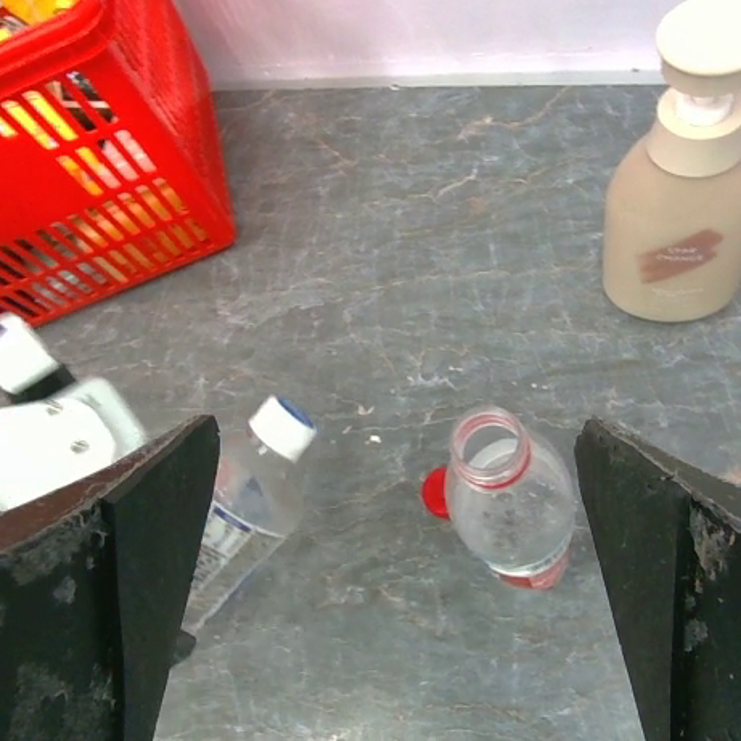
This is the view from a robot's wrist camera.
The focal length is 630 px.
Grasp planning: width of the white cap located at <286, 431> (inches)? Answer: 1.2
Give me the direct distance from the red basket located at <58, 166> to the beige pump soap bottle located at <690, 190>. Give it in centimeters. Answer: 40.3
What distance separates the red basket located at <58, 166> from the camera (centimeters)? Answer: 43.0
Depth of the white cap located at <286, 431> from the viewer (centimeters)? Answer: 30.9
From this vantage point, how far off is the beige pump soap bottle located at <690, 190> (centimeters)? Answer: 32.0
